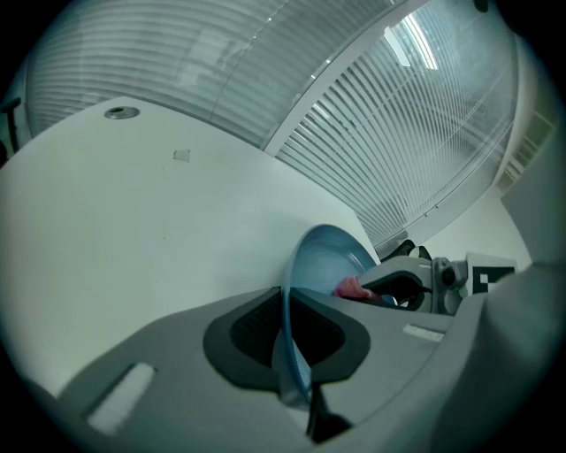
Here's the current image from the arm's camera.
> When you look at this picture and think about how far things are from the camera, which would you say is nearer, point (175, 132) or point (293, 127)?
point (175, 132)
> Please report the distance between the lens and point (165, 184).
11cm
> Between point (184, 280) and point (335, 130), which is nearer the lens?
point (184, 280)
> how far away is point (363, 211) from the camera in this shot
59cm
